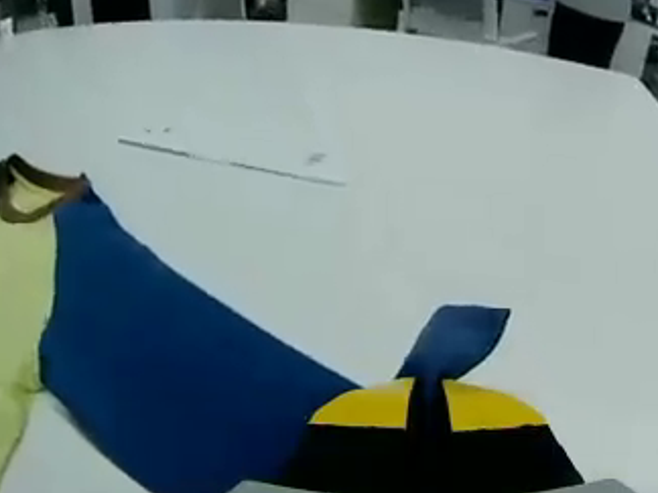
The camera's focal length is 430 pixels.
Check: the point at (543, 61) nearer than 50 centimetres to camera?
=> Nope
distance camera the point at (652, 362)
Roughly is fine.
=> 21 centimetres
Order the point at (498, 57) and the point at (498, 252) by distance to the camera: which is closest?
=> The point at (498, 252)
Which one is farther, camera-wise: the point at (577, 264) or the point at (169, 120)?
=> The point at (169, 120)
Can you tell if the point at (561, 376) is more than 40 centimetres away from the camera?
=> Nope
